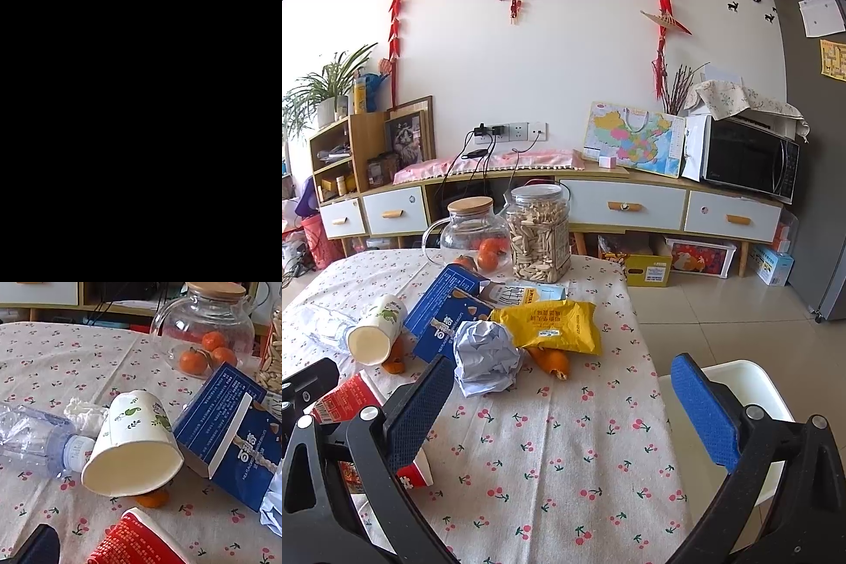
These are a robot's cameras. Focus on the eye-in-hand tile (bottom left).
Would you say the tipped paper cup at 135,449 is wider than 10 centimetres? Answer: Nope.
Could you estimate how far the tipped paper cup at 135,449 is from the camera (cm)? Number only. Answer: 22.9
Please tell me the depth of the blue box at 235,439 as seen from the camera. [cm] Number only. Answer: 26.5
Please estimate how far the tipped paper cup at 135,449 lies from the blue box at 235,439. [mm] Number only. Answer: 87
